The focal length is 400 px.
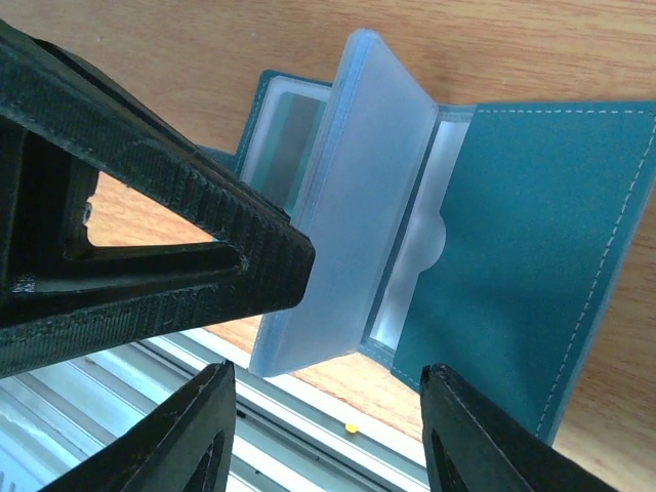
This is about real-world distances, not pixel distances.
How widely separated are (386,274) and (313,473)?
0.313ft

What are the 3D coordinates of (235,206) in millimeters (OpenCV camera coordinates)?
(-17, -7, 78)

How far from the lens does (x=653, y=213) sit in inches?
5.14

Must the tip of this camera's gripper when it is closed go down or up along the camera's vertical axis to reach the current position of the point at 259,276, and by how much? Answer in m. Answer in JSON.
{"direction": "up", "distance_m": 0.027}

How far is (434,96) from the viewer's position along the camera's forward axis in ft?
0.519

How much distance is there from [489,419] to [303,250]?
1.85 inches

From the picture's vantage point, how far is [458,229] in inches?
5.70

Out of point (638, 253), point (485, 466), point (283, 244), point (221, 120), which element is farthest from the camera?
point (221, 120)

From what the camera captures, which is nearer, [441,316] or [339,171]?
[339,171]

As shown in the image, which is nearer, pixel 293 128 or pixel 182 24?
pixel 293 128

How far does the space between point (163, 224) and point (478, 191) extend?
0.498 feet

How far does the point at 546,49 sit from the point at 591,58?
15mm

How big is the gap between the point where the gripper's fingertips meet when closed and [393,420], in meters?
0.079

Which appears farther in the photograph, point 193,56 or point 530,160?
point 193,56

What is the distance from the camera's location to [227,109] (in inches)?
7.65

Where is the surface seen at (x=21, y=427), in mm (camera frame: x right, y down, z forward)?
(-179, 109, 235)

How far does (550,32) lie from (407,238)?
0.090 m

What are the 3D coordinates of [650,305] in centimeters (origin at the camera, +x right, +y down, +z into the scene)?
(10.6, 2.1, 13.0)

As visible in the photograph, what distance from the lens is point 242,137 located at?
18.4 centimetres

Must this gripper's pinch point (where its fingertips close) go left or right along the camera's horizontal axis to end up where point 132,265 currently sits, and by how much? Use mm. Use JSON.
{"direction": "left", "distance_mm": 51}

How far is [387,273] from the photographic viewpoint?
0.516ft

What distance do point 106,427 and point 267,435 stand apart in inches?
3.66

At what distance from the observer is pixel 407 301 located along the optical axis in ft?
0.511

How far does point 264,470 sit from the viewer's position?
7.16 inches

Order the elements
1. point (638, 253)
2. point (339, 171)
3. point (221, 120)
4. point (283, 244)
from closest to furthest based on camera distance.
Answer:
point (283, 244) < point (339, 171) < point (638, 253) < point (221, 120)

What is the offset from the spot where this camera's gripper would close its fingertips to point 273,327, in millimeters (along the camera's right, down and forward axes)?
(-14, -11, 12)

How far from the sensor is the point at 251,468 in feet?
0.606
